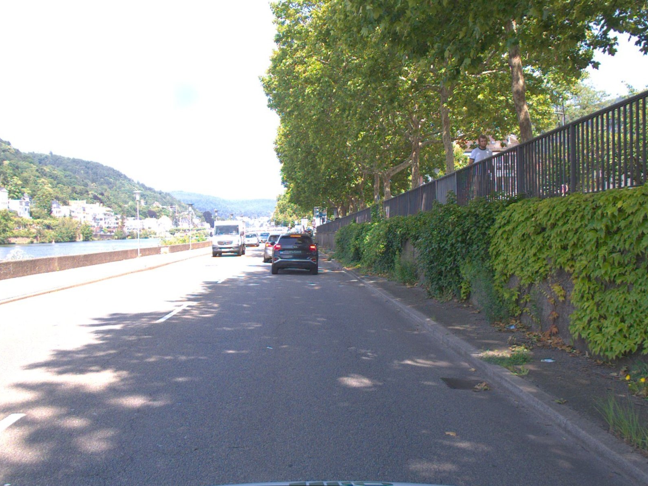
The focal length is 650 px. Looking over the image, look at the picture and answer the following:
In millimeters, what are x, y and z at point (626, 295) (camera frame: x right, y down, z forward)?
(3119, 510, 6843)

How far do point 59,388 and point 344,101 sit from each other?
24732 mm

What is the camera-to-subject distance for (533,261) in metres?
9.31

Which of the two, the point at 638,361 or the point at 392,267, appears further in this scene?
the point at 392,267

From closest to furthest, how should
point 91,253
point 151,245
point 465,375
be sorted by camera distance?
point 465,375
point 91,253
point 151,245

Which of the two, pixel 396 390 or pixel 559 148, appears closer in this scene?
pixel 396 390

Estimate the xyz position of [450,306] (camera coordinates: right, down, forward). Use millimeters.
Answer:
(2432, 1165, 12642)

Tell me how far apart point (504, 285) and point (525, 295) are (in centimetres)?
110

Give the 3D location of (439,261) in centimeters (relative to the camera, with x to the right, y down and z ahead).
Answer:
(231, 36, 1317)

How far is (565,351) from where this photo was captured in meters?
7.84

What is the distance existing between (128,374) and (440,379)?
3.40 meters

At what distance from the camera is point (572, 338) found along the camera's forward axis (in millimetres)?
8317

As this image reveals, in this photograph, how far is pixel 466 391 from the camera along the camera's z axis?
22.0 feet

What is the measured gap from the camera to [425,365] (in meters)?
8.06

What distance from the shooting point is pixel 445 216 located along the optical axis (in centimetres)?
1332

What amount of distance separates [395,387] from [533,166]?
491 cm

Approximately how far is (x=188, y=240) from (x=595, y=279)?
63.0m

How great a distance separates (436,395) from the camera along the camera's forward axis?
6549mm

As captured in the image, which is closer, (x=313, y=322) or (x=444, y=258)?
(x=313, y=322)

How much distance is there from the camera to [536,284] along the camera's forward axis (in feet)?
31.1

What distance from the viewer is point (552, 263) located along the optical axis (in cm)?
880

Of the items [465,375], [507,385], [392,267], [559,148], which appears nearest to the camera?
[507,385]

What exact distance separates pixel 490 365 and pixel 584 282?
56.8 inches
